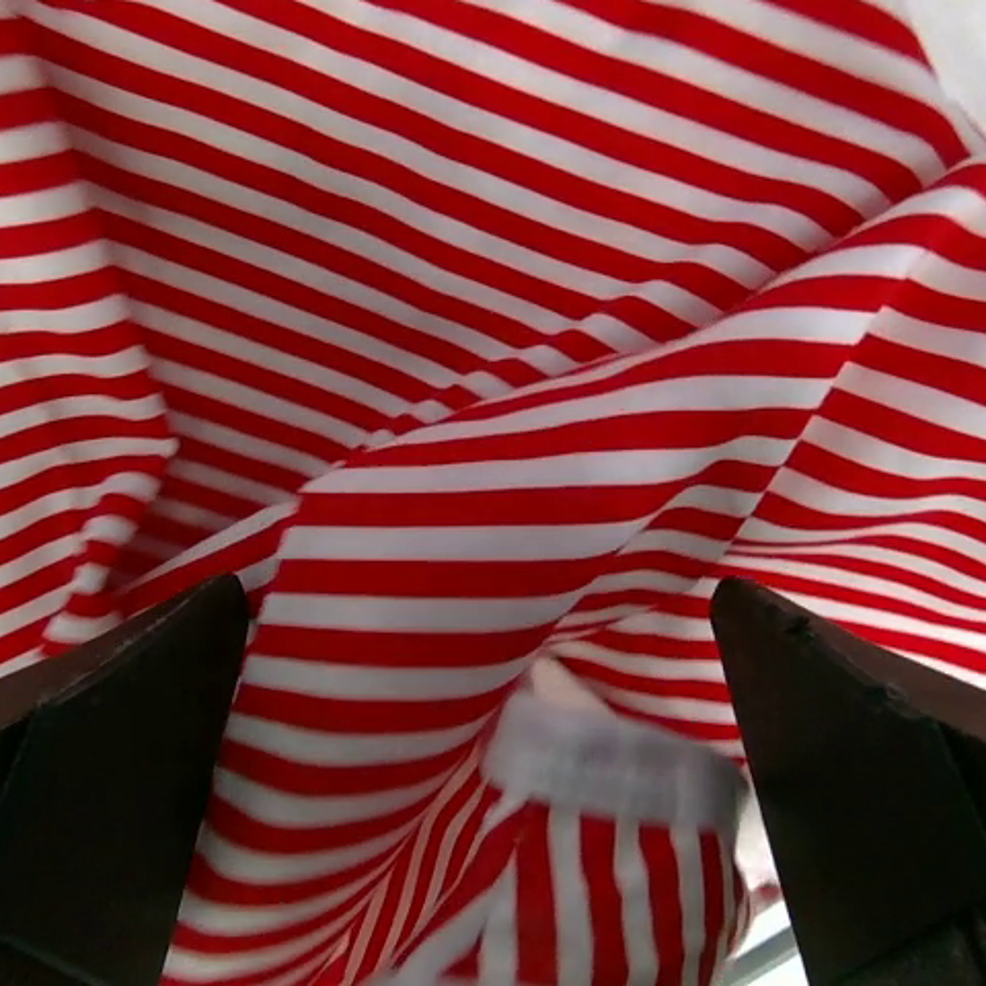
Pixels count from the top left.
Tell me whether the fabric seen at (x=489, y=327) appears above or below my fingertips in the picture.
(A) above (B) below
A
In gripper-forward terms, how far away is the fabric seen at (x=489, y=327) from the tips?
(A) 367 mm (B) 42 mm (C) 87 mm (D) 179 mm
B
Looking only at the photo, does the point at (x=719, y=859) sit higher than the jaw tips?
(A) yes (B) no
B
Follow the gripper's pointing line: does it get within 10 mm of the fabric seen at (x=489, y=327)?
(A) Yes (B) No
B
